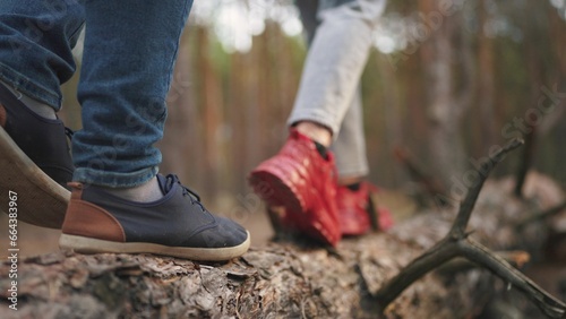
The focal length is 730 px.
Need to know how long the white rubber sole @ (152, 248) is before moving on. Use mm.
=> approx. 287 mm
Straight-line distance, the white rubber sole @ (152, 248) to the rolled pant cuff @ (113, 178)? Use mm.
=> approx. 134 mm
Let me know the depth of the white rubber sole @ (152, 248). Use mm.
=> approx. 1159 mm
What is the distance between the camera and the rolled pant cuff @ (113, 178)? Use mm.
=> approx. 1104 mm
